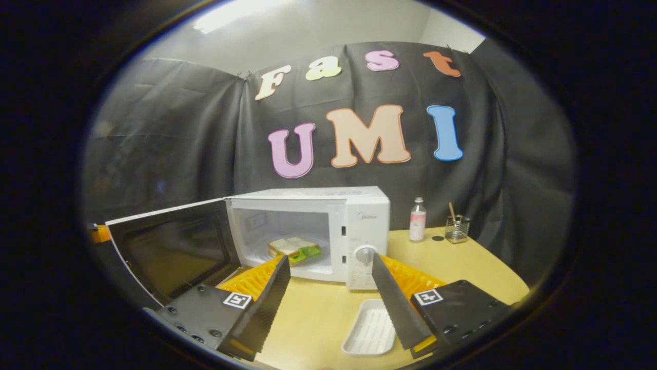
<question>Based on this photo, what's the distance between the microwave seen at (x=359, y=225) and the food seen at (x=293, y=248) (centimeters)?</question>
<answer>approx. 22.2 centimetres</answer>
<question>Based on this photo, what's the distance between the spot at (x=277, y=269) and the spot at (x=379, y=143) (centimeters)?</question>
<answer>approx. 71.9 centimetres</answer>
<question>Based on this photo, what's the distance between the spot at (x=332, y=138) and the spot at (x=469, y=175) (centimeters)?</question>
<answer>approx. 71.2 centimetres</answer>
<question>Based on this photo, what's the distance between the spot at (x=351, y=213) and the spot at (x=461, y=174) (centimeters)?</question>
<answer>approx. 66.7 centimetres</answer>
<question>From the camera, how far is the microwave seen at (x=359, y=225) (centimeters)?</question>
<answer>approx. 28.4 centimetres</answer>
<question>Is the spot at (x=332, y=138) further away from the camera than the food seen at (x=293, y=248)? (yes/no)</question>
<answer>yes</answer>
